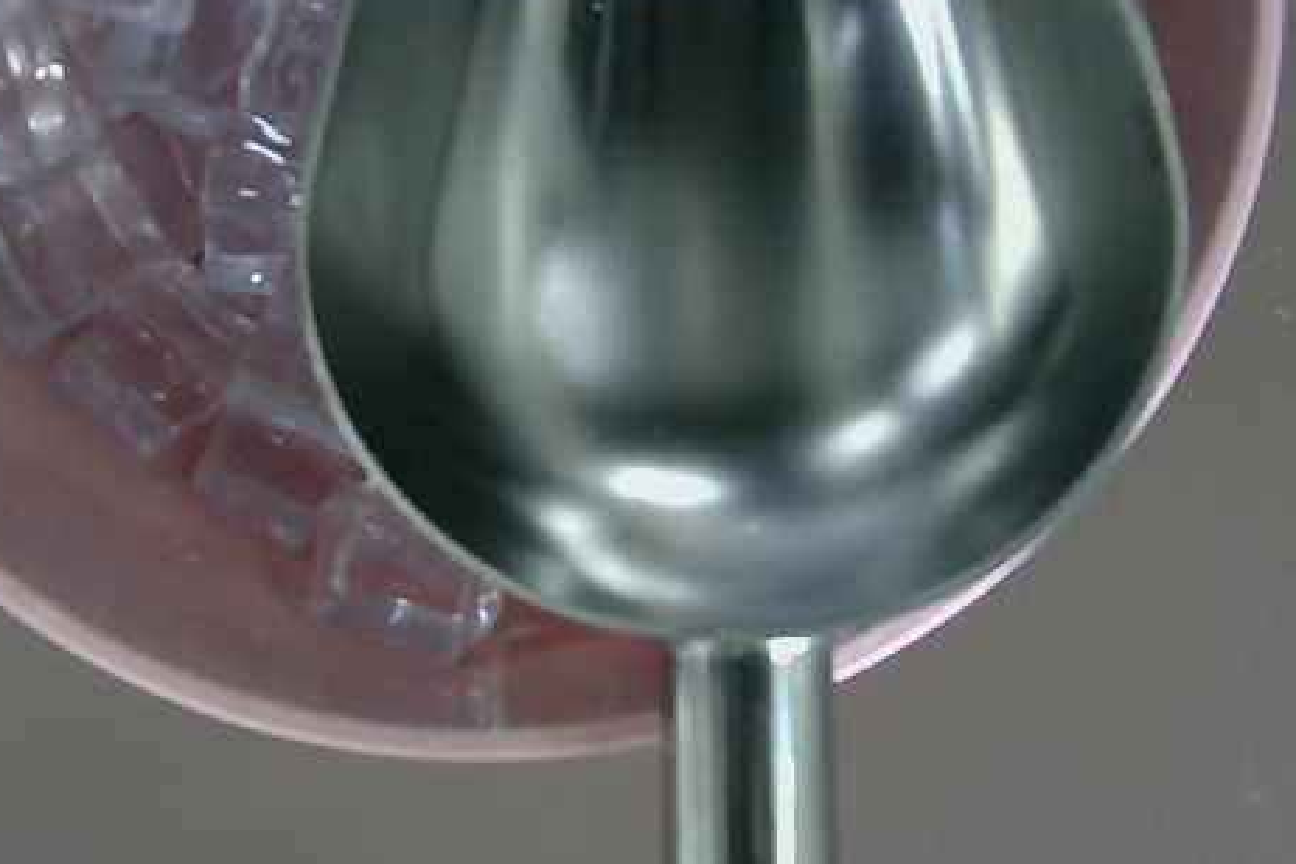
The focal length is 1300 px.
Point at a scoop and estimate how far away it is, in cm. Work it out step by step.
Location: (747, 273)
Edges: (363, 452), (1136, 415)
Size in the image = sqrt((1136 - 363)^2 + (452 - 415)^2) = 774 px
Physical size ≈ 8.0 cm
Distance = focal length * physical size / size in the image = 1300 * 8.0 / 774 = 13.4 cm
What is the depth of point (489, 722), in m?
0.160
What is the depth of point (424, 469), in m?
0.132
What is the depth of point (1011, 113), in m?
0.141
